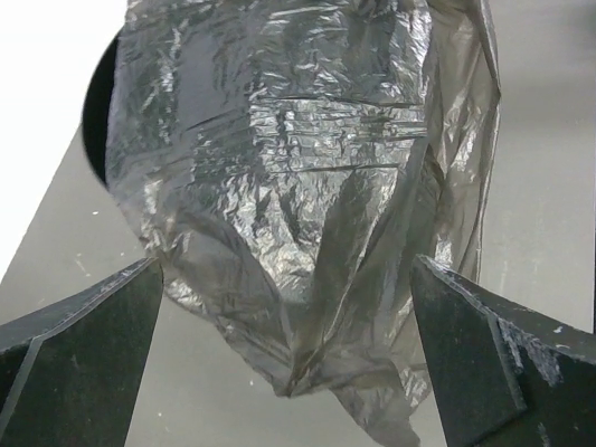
Q: depth check: the point at x=513, y=383 vs the point at x=502, y=241, which is farther
1. the point at x=502, y=241
2. the point at x=513, y=383
A: 1.
Q: depth check: the point at x=492, y=310 vs the point at x=319, y=270, which is farther
1. the point at x=492, y=310
2. the point at x=319, y=270
A: 2.
Q: Tell me the distance from the viewpoint to the point at x=254, y=246.
1. 18.4cm
2. 5.5cm
3. 8.2cm
4. 12.3cm
A: 1.
Q: Depth reading at the point at x=319, y=164?
1. 29.9cm
2. 12.2cm
3. 19.2cm
4. 46.8cm
A: 3.
Q: Could you work out the distance between the point at x=502, y=241 and the point at x=513, y=383?
1. 128.5cm
2. 240.1cm
3. 68.8cm
4. 36.8cm
A: 4.
Q: Work out how far the point at x=283, y=312 is from the camera's viewpoint.
1. 29.9cm
2. 17.7cm
A: 2.
